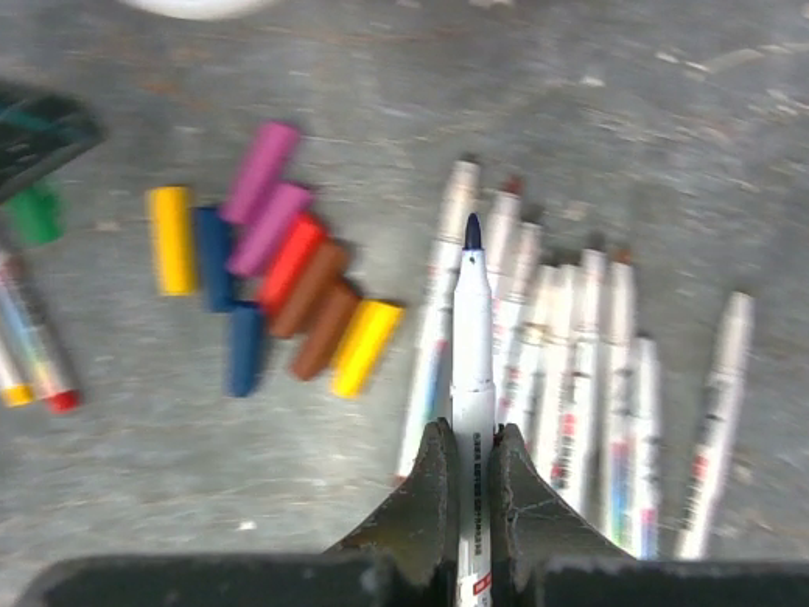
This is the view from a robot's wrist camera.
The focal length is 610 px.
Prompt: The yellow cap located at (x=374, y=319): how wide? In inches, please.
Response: 0.6

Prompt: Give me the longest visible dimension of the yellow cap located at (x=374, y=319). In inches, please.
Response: 1.6

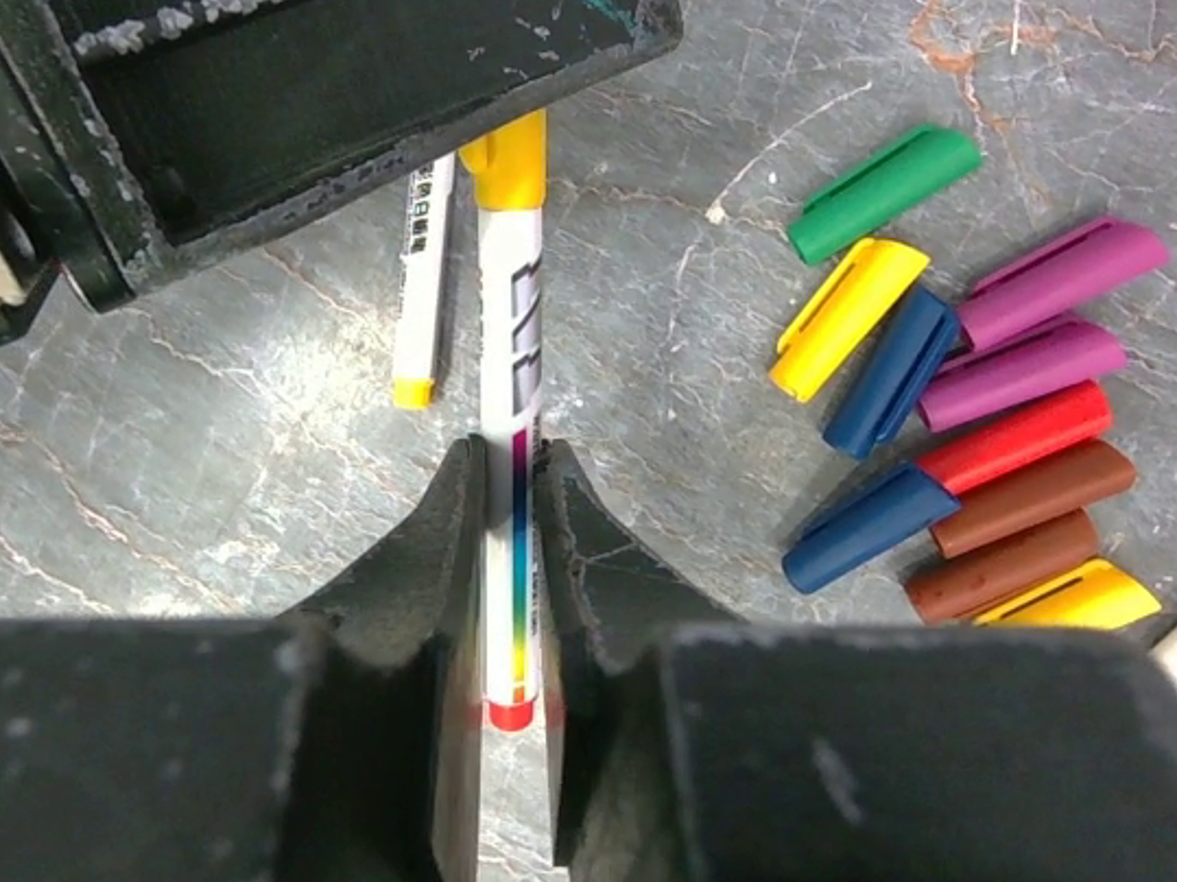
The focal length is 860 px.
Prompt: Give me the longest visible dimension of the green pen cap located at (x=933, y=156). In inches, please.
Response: 1.6

